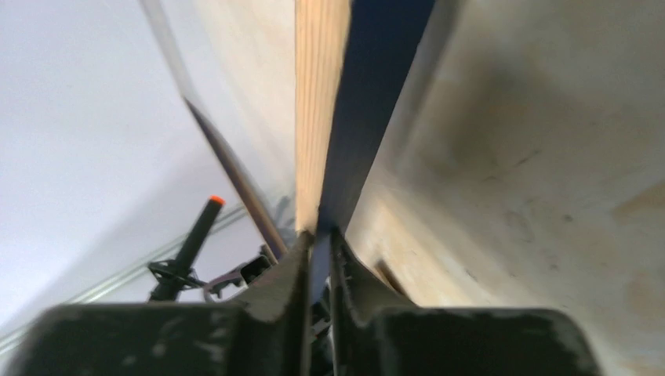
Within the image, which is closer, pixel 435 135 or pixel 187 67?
pixel 435 135

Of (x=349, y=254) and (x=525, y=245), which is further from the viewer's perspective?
(x=349, y=254)

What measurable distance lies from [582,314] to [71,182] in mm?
689

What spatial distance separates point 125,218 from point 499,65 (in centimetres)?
80.6

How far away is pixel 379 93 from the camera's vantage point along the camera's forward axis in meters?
0.08

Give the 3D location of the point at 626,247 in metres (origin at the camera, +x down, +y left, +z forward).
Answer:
(0.011, -0.055, 0.063)

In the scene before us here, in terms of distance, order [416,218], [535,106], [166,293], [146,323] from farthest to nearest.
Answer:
[166,293]
[416,218]
[535,106]
[146,323]

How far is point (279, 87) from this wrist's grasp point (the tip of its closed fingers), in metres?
0.13

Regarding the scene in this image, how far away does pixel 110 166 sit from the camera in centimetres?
57.3

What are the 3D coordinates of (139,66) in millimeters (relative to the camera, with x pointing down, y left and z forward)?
(-169, 262, 457)

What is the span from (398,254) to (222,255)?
0.81m

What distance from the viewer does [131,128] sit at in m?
0.53

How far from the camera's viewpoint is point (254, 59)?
26.3 centimetres

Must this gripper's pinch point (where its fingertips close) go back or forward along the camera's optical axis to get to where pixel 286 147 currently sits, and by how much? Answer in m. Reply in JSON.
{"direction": "forward", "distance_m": 0.200}

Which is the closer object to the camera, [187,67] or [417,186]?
[417,186]

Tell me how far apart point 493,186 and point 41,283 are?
96.5 centimetres

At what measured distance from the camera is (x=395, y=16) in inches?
2.53

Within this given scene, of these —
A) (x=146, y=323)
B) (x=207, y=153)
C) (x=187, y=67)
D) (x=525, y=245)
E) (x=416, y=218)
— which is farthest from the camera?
(x=207, y=153)

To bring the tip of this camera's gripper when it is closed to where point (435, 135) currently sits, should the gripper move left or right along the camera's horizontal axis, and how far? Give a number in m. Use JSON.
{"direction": "right", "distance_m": 0.034}

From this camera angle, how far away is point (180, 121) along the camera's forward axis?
57.9 cm

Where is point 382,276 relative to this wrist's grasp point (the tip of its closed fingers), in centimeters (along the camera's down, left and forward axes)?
(3.8, -3.7, 8.1)

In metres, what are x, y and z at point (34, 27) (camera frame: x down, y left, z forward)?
(-0.173, 0.318, 0.358)

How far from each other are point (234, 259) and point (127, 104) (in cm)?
52.3

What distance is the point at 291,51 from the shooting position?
173 millimetres

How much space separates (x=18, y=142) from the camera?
0.45m

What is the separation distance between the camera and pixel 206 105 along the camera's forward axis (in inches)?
22.83
